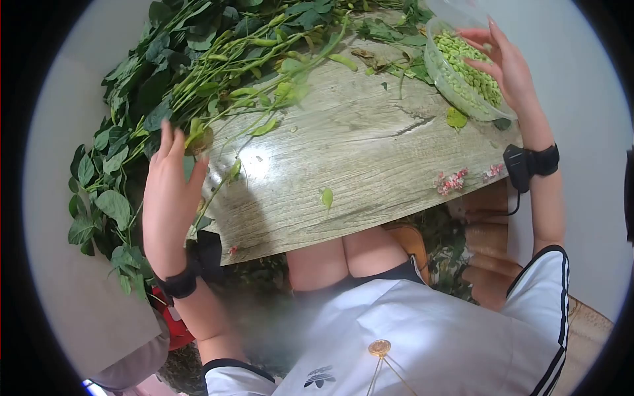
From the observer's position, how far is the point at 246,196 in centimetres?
28.2

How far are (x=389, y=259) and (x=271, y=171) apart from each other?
1.082 feet

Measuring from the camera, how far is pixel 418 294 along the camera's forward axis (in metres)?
0.295

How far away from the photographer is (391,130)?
0.936 feet

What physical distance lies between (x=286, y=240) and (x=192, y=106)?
0.285 m

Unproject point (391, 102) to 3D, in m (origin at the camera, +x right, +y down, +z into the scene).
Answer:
(0.096, -0.150, 0.289)

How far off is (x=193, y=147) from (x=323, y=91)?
0.806ft

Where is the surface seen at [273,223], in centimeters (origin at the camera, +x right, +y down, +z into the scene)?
(-8.2, 3.8, 28.0)

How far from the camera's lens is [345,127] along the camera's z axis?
0.943 ft

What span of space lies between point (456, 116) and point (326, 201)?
0.871 feet

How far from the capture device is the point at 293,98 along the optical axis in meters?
0.291

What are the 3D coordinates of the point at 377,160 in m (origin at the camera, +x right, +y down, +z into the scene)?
(0.066, -0.052, 0.283)

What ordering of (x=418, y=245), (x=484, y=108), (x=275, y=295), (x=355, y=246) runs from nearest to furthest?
(x=484, y=108)
(x=355, y=246)
(x=418, y=245)
(x=275, y=295)

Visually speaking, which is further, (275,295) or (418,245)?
(275,295)

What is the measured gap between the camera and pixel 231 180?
0.283 meters

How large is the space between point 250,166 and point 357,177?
0.158 meters

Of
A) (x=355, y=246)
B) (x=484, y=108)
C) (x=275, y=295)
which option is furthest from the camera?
(x=275, y=295)

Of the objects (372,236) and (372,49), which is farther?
(372,236)

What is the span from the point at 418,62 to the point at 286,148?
28.6cm

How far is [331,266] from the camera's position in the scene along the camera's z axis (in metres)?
0.431

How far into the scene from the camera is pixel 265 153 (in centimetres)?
28.7

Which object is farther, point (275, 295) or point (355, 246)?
point (275, 295)

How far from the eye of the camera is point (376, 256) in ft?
1.464
